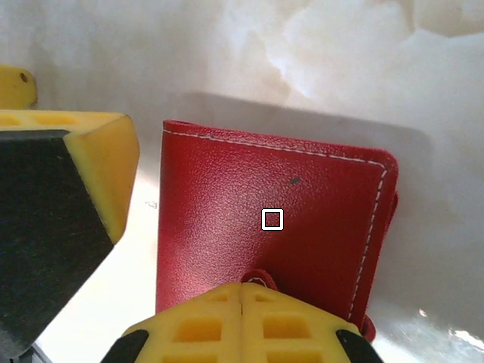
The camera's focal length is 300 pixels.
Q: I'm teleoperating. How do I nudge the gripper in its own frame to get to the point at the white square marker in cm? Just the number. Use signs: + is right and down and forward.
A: [+0.8, -2.7, +0.3]
